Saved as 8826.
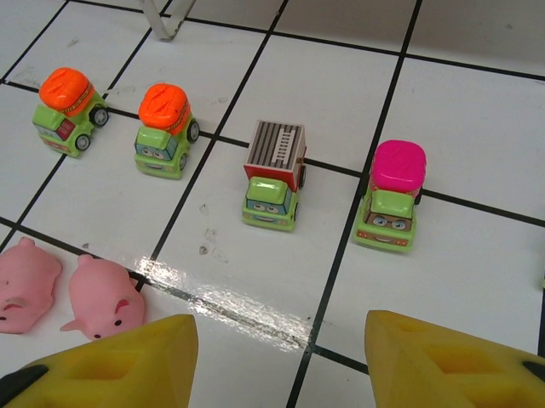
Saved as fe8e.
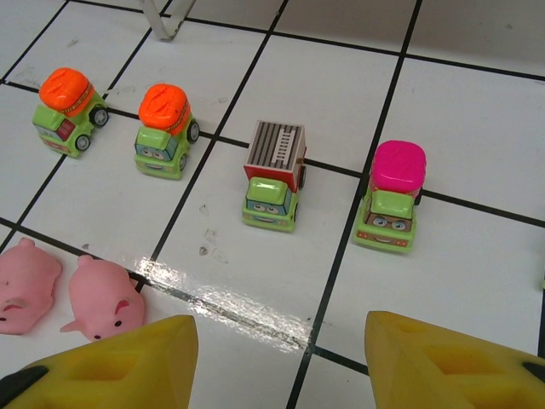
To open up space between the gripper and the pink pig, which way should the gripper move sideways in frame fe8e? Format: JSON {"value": "right"}
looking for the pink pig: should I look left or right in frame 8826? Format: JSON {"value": "left"}
